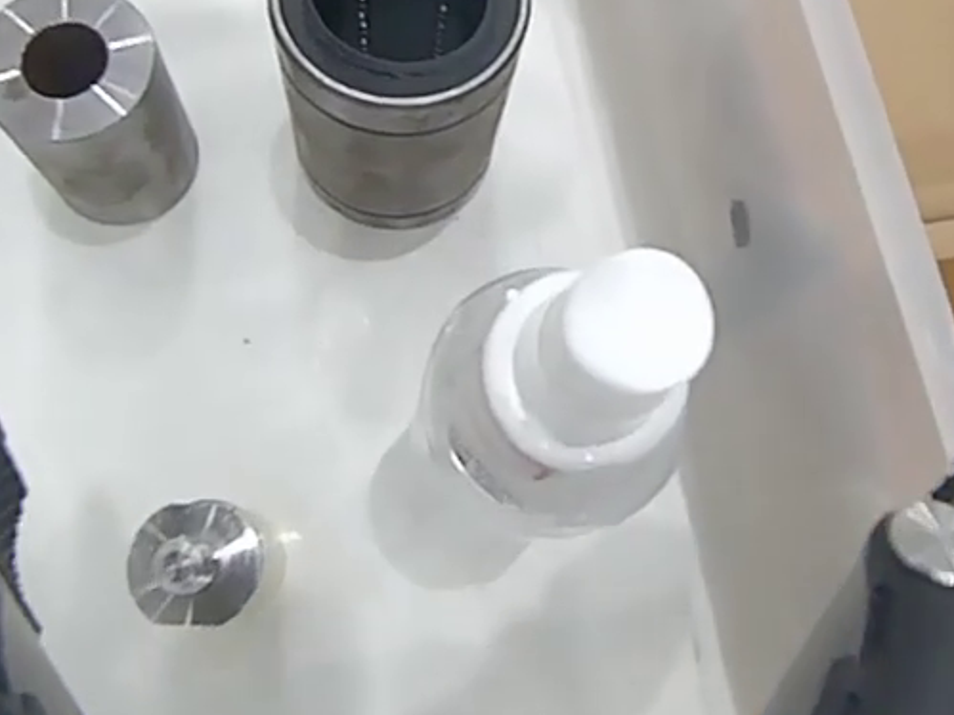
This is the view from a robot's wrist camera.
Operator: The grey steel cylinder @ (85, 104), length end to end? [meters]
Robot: Approximately 0.058 meters
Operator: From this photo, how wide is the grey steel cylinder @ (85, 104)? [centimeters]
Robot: Approximately 3.6 centimeters
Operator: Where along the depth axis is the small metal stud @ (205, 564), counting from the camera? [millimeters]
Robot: Approximately 166 millimeters
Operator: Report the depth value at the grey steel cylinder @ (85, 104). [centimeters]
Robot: Approximately 18.9 centimeters
